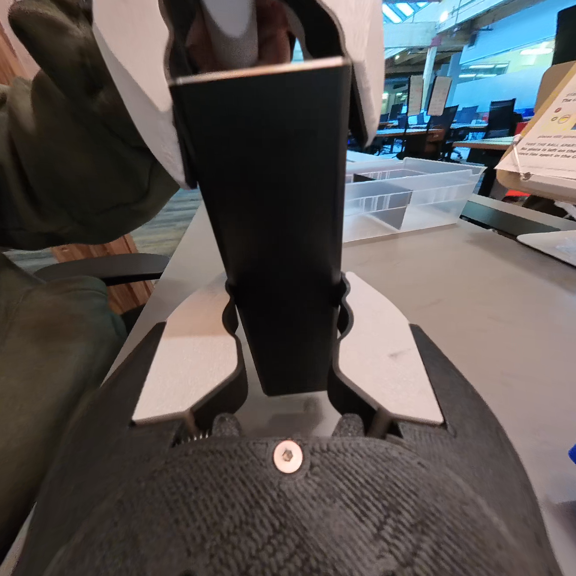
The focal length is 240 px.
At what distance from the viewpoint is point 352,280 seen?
4.58 inches

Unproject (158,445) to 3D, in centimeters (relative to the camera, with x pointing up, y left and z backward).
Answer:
(-3.6, 3.0, -5.5)

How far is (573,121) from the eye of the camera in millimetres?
309

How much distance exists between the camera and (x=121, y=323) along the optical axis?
0.308 metres

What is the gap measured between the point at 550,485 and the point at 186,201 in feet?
14.598

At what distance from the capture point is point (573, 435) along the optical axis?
0.159m

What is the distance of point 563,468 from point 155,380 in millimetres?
231

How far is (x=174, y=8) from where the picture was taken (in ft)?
0.272

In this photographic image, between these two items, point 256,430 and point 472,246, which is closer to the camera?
point 256,430

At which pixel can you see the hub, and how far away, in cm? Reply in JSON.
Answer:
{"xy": [265, 202], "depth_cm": 8.2}

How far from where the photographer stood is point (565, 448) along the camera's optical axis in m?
0.154

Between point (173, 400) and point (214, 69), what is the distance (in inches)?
6.73

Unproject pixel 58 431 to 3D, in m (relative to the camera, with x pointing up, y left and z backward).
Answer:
(-0.108, 0.173, -0.182)

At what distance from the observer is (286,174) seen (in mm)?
77

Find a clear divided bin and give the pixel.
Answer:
(436, 193)

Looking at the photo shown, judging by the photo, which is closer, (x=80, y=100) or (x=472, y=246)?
(x=80, y=100)

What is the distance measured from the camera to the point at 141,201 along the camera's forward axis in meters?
0.267

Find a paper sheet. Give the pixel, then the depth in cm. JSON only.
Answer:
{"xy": [545, 124], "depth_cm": 33.5}

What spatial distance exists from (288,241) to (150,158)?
219mm

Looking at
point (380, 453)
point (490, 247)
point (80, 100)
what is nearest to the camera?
point (380, 453)
